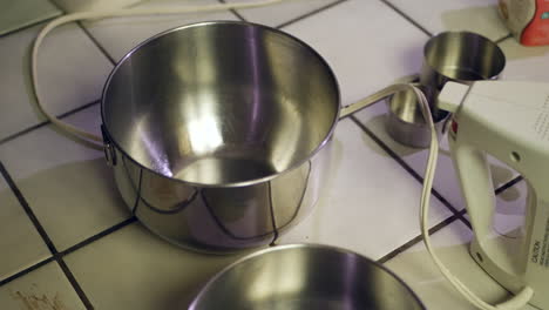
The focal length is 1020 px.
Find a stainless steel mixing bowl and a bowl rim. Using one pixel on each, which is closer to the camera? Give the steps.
Stainless steel mixing bowl: pixel (221, 132), depth ≈ 87.4 cm
Bowl rim: pixel (238, 182), depth ≈ 73.1 cm
Compare the depths: 73.1 < 87.4
Answer: bowl rim
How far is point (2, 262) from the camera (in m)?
0.780
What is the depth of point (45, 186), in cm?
82.8
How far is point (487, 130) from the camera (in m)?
0.697
